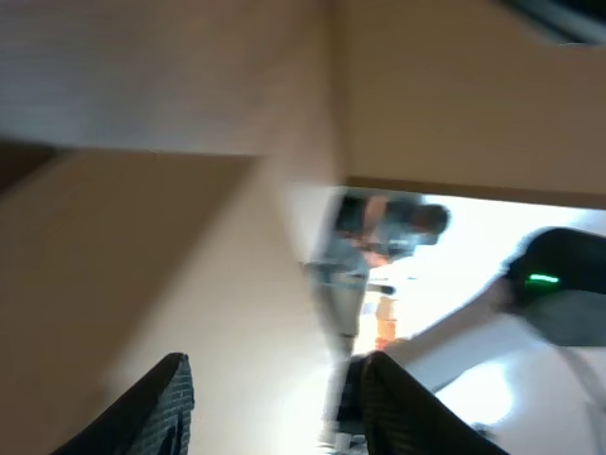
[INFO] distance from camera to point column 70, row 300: 10.8 cm
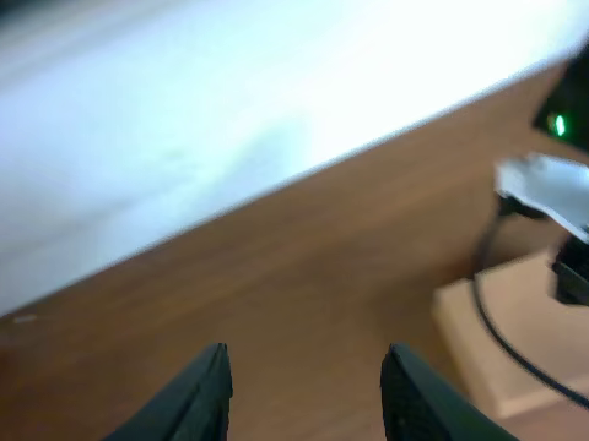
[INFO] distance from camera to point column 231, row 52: 48.2 cm
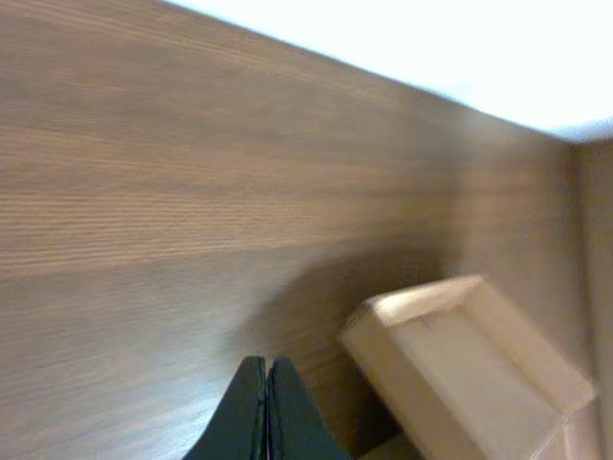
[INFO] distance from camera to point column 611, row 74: 48.3 cm
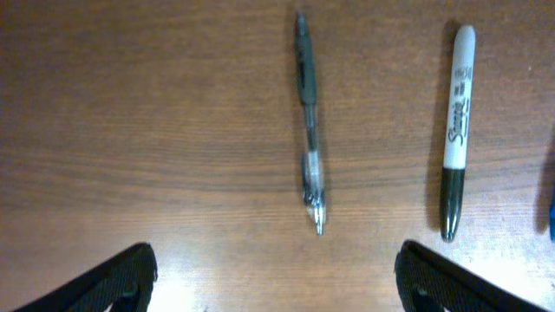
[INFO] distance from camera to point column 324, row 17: 17.8 cm
